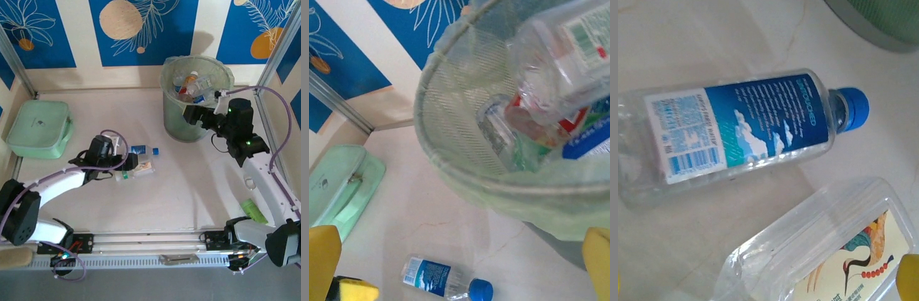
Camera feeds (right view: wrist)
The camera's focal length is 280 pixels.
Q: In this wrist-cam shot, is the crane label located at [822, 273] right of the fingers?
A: Yes.
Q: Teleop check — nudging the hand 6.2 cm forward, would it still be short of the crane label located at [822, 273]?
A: No.
